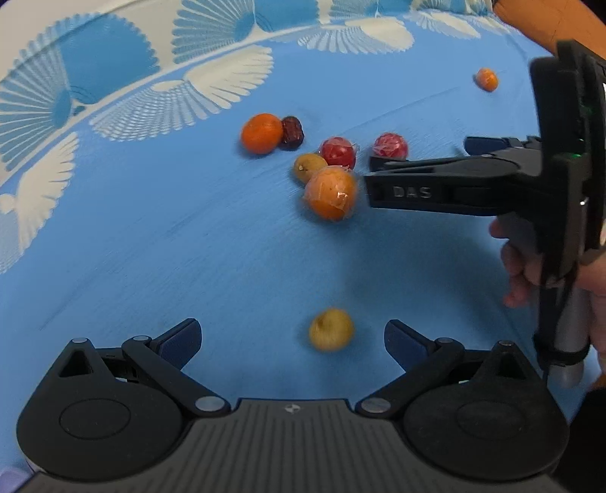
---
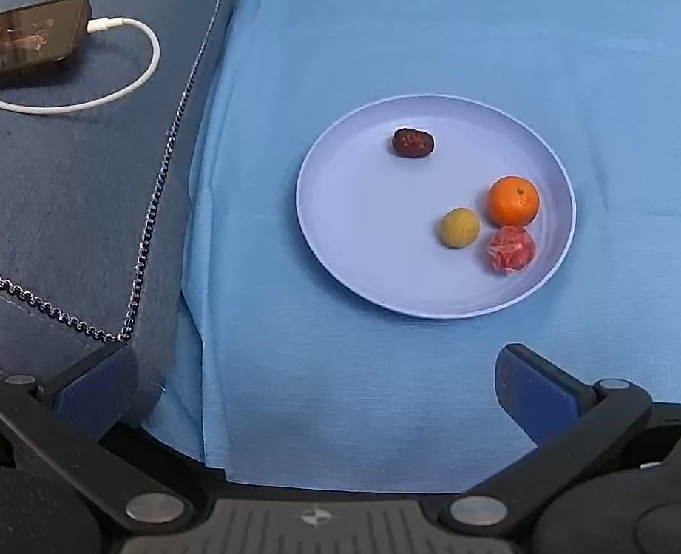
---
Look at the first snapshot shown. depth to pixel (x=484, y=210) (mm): 106
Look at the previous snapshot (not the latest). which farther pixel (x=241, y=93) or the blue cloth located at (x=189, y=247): pixel (x=241, y=93)
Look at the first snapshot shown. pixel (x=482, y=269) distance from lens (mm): 173
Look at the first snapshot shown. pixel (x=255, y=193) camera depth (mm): 214
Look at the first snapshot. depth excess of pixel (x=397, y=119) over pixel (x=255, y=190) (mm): 33
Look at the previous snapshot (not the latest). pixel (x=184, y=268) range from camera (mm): 189
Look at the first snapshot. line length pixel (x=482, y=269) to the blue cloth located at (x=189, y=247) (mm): 216
